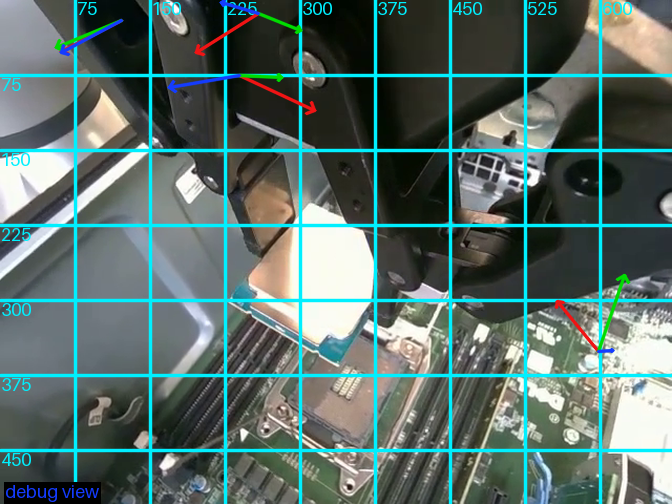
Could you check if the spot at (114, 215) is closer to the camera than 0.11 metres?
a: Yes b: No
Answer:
b
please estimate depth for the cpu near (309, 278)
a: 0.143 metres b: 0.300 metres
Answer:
a
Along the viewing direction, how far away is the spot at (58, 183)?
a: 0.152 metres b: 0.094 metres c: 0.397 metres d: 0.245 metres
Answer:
a
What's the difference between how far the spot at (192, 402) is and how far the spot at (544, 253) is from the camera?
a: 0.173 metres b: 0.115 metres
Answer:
a
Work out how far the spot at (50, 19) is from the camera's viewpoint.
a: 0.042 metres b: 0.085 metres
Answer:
b
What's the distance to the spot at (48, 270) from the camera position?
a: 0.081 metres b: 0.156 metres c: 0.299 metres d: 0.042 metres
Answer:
b
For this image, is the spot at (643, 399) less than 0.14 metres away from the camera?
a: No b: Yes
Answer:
a
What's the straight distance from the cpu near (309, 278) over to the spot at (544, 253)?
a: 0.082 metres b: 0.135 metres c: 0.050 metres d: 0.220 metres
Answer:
a
